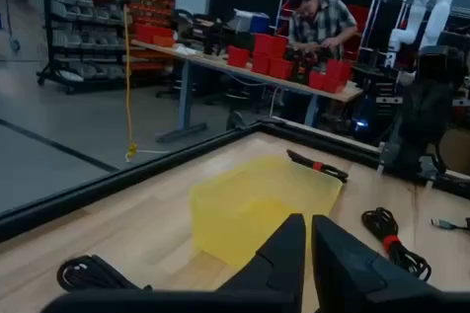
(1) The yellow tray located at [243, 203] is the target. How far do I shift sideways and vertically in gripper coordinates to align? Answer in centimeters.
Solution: left by 6.8 cm, then down by 13.6 cm
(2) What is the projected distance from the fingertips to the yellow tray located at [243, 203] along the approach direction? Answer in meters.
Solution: 0.318 m
